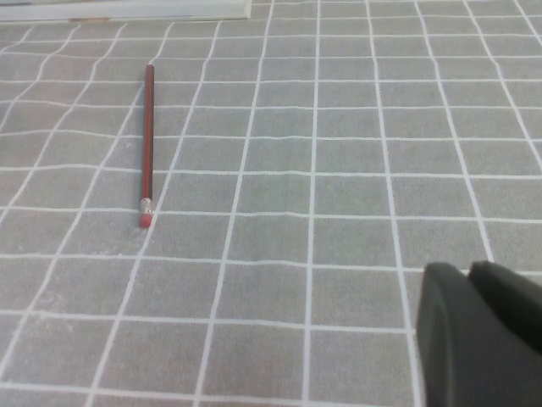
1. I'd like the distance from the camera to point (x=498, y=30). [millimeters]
The camera is 463 millimeters from point (x=498, y=30).
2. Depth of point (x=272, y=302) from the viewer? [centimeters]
Roughly 26.3 centimeters from the viewpoint.
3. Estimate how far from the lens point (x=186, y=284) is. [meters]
0.274 meters from the camera.
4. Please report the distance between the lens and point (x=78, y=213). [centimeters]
The camera is 32.0 centimeters from point (x=78, y=213).
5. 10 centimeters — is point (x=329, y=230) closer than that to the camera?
No
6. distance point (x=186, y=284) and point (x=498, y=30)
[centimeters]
Roughly 37.3 centimeters.
